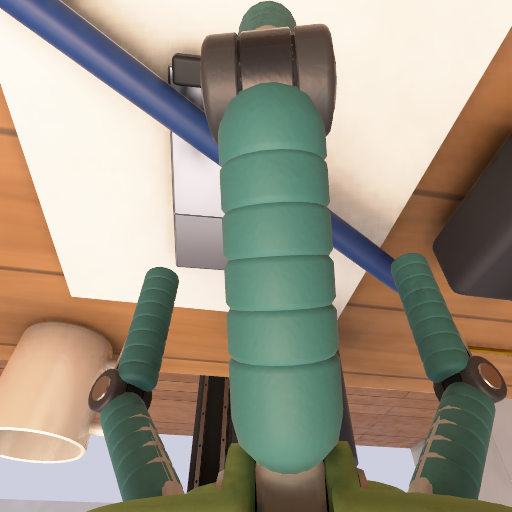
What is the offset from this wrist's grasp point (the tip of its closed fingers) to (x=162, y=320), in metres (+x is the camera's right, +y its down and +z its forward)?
(-0.042, 0.038, 0.005)

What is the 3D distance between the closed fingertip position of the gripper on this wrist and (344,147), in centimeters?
8.7

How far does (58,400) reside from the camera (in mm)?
291

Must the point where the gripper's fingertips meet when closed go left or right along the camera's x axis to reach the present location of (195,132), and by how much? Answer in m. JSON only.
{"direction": "left", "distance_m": 0.035}

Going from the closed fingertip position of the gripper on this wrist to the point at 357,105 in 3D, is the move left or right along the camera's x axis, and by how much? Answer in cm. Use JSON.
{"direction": "right", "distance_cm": 4.1}

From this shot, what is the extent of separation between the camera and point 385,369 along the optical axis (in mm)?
404

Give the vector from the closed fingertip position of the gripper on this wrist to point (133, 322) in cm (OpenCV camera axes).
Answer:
(-5.3, 3.9, 0.3)

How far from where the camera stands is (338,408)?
0.140 feet

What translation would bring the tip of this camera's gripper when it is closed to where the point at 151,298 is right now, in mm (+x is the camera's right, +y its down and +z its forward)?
(-47, 31, 8)

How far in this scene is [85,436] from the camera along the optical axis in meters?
0.303

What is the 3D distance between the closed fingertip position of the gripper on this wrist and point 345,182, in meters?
0.097

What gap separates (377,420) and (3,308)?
268.1 cm

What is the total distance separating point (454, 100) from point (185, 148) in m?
0.132

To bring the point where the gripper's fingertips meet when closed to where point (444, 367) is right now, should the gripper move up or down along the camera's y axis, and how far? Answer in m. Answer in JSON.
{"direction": "down", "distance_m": 0.049}

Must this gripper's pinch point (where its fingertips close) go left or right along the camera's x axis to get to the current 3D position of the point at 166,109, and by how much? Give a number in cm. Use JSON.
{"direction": "left", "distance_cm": 4.6}

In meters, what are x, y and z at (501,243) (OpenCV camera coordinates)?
(0.123, -0.006, 0.186)

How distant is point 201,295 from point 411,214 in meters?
0.165

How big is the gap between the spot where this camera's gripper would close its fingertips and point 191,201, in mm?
86

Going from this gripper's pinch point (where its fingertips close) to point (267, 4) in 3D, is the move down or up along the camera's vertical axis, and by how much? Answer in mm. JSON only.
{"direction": "up", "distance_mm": 40}

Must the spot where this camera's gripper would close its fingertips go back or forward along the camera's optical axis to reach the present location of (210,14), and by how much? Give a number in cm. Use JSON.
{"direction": "forward", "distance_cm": 2.1}
